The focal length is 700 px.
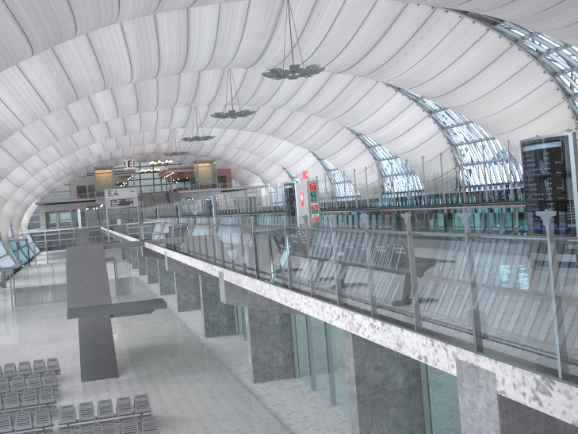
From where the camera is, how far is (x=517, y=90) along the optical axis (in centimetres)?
5390

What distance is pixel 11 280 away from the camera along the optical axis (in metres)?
50.3

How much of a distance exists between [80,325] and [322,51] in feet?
94.1

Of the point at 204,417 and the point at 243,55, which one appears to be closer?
the point at 204,417

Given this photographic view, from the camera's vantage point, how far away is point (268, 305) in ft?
49.3

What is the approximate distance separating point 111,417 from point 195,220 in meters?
7.32

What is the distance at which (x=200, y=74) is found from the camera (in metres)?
63.5

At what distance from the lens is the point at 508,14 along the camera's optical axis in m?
39.9

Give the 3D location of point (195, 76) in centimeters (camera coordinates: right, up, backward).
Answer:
(-855, 1282, -6353)

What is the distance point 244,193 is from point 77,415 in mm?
19156

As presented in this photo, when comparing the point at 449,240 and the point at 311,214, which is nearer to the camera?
the point at 449,240

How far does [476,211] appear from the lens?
14.0m

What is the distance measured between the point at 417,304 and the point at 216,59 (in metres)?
45.9

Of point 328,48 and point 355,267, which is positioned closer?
point 355,267

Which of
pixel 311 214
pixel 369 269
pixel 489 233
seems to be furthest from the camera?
pixel 311 214

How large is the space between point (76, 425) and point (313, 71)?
2905 cm

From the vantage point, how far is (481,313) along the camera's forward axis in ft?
17.4

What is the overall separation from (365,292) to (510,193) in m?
9.12

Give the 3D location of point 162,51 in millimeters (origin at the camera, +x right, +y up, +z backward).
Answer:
(-8474, 11073, -46290)

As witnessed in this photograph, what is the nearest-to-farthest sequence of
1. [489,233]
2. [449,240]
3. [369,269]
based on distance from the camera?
[489,233]
[449,240]
[369,269]

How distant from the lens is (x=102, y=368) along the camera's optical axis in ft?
91.0

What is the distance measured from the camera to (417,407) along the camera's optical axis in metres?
16.0

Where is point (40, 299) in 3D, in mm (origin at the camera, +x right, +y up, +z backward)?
(-18225, -6064, -50903)
